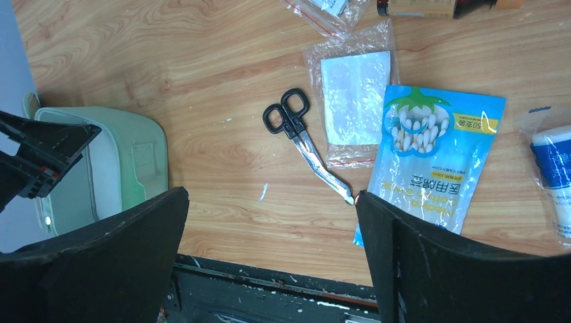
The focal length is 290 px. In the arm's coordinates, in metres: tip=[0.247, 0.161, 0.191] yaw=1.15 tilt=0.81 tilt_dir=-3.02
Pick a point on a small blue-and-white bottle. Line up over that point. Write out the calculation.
Small blue-and-white bottle: pixel (555, 178)
Going straight down, the gripper lands at: (359, 145)
Gap right in the picture ≈ 0.151 m
Gap up in the picture ≈ -0.011 m
Picture right, in the arm's axes = (cos(yaw), sin(yaw)) = (cos(1.15), sin(1.15)) = (0.408, 0.913)
Picture up, in the arm's axes = (-sin(yaw), cos(yaw)) = (-0.913, 0.408)
Move = gap right × picture right + gap up × picture up = 0.151 × (0.408, 0.913) + (-0.011) × (-0.913, 0.408) = (0.072, 0.133) m
New position = tip + move = (0.247, 0.161) + (0.072, 0.133) = (0.319, 0.294) m
Length of the move = √(0.072² + 0.133²) = 0.151 m
Lined up already (within 0.02 m)? 0.151 ≥ 0.02, so no
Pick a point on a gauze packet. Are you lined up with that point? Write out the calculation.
Gauze packet: pixel (355, 91)
Going straight down, the gripper lands at: (359, 145)
Gap right in the picture ≈ -0.005 m
Gap up in the picture ≈ 0.055 m
Picture right, in the arm's axes = (cos(yaw), sin(yaw)) = (cos(1.15), sin(1.15)) = (0.408, 0.913)
Picture up, in the arm's axes = (-sin(yaw), cos(yaw)) = (-0.913, 0.408)
Move = gap right × picture right + gap up × picture up = -0.005 × (0.408, 0.913) + 0.055 × (-0.913, 0.408) = (-0.052, 0.018) m
New position = tip + move = (0.247, 0.161) + (-0.052, 0.018) = (0.195, 0.179) m
Length of the move = √((-0.052)² + 0.018²) = 0.055 m
Lined up (within 0.02 m)? 0.055 ≥ 0.02, so no
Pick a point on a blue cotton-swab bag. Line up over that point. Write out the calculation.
Blue cotton-swab bag: pixel (431, 161)
Going straight down, the gripper lands at: (359, 145)
Gap right in the picture ≈ 0.069 m
Gap up in the picture ≈ -0.009 m
Picture right, in the arm's axes = (cos(yaw), sin(yaw)) = (cos(1.15), sin(1.15)) = (0.408, 0.913)
Picture up, in the arm's axes = (-sin(yaw), cos(yaw)) = (-0.913, 0.408)
Move = gap right × picture right + gap up × picture up = 0.069 × (0.408, 0.913) + (-0.009) × (-0.913, 0.408) = (0.036, 0.059) m
New position = tip + move = (0.247, 0.161) + (0.036, 0.059) = (0.283, 0.220) m
Length of the move = √(0.036² + 0.059²) = 0.069 m
Lined up already (within 0.02 m)? 0.069 ≥ 0.02, so no
